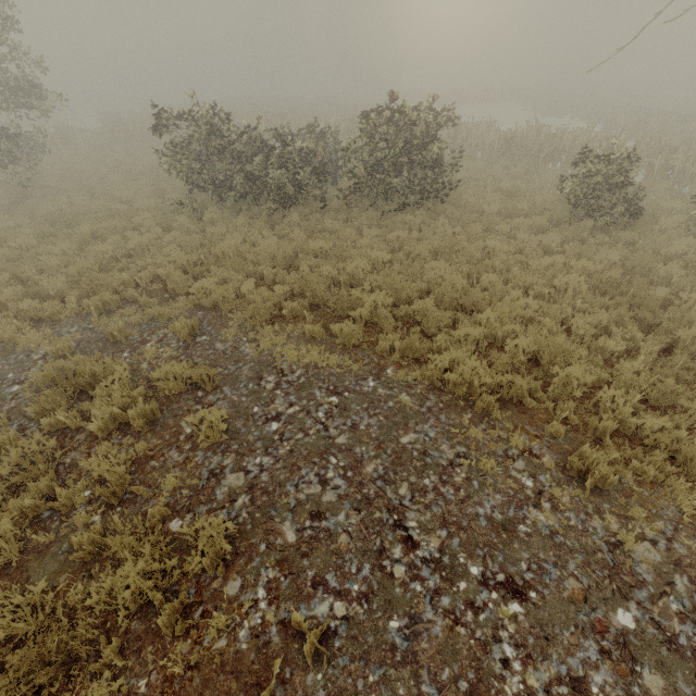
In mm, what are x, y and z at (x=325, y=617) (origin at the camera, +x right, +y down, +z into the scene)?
(-227, 2745, 3549)

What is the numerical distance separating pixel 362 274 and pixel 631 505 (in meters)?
6.36

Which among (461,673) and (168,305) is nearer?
(461,673)

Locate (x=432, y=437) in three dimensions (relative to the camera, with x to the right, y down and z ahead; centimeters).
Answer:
(126, 134, 521)

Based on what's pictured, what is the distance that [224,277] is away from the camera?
9.05 metres

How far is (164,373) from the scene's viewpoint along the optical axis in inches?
230

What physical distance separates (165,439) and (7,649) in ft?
8.31

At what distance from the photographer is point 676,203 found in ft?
36.4

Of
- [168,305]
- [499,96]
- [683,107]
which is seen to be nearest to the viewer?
[168,305]

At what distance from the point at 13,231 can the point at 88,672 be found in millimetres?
12878

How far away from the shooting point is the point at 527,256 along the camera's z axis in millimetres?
9383

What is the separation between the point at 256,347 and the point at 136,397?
2.24 meters

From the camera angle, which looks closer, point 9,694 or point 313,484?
point 9,694

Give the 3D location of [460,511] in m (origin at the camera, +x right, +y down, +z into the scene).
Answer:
(1.40, 2.04, 4.34)

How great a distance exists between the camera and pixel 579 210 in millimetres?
11320

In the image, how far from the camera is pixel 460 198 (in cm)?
1232

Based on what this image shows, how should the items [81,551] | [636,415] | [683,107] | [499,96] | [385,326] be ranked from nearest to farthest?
1. [81,551]
2. [636,415]
3. [385,326]
4. [683,107]
5. [499,96]

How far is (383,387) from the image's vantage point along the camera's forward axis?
19.9ft

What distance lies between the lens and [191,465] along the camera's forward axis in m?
4.95

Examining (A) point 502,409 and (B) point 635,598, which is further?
(A) point 502,409

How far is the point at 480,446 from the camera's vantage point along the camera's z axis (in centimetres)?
507

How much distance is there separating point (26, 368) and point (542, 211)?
14.8m
